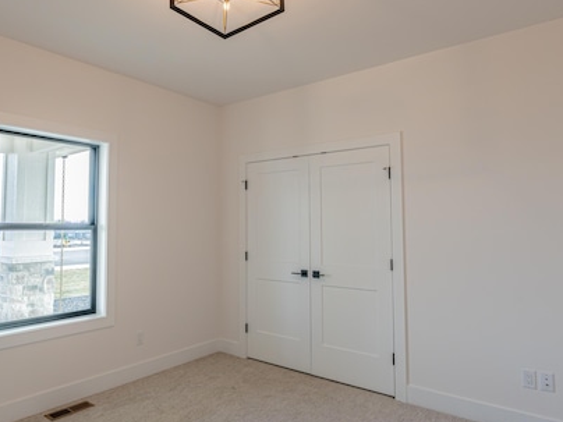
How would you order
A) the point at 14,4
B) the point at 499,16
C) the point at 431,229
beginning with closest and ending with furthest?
the point at 14,4 < the point at 499,16 < the point at 431,229

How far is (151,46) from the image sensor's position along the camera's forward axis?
9.83 feet

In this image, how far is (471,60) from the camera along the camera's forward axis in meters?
3.18

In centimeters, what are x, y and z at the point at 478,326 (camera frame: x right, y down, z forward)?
(140, 83, 312)

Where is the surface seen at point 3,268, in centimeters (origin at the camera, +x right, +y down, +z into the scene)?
(-208, 43, 282)

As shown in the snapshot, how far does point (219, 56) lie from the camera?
3.24 m

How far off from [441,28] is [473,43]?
0.38 meters

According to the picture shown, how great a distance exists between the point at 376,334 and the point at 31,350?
8.96 ft

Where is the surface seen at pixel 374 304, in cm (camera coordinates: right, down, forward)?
(76, 79, 355)

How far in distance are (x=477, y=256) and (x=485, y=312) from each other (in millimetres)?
397

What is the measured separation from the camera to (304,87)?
13.1 feet

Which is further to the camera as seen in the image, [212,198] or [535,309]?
[212,198]

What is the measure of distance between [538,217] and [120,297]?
328 centimetres

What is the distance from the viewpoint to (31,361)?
2.83 m

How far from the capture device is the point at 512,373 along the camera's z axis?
2989 mm

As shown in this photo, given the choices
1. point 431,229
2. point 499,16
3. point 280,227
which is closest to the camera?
point 499,16

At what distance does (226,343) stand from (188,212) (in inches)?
59.2

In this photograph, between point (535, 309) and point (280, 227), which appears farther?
point (280, 227)

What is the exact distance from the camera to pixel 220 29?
2763mm

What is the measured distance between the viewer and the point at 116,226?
3460mm

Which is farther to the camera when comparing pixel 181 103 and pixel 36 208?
pixel 181 103

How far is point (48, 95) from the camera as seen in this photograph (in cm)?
298

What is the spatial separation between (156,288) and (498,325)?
111 inches
